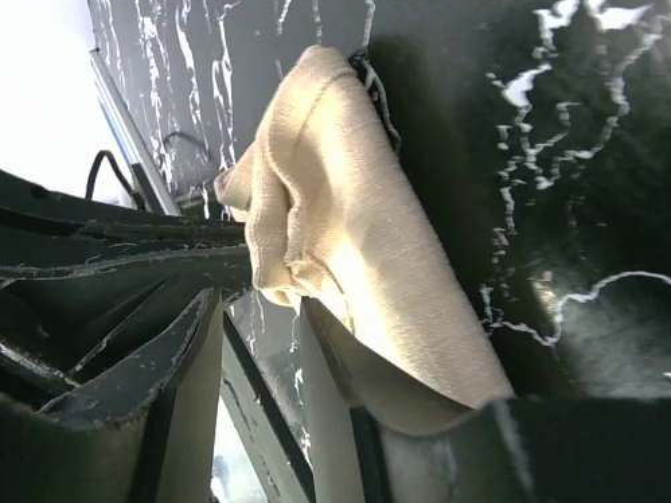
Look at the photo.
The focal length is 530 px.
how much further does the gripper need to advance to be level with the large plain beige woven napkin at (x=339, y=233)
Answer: 1.6 centimetres
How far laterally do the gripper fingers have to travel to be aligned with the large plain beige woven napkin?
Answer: right 2.4 centimetres
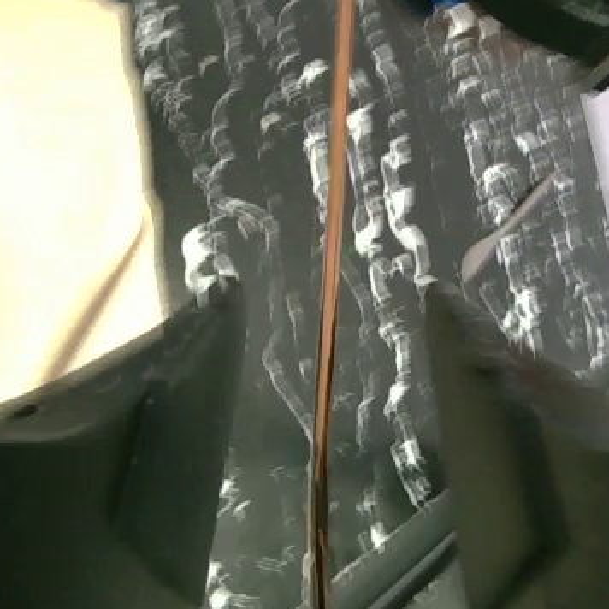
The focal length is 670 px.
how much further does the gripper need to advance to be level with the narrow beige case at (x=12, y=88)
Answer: 11.7 centimetres
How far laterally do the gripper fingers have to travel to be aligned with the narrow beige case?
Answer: left 12.6 centimetres
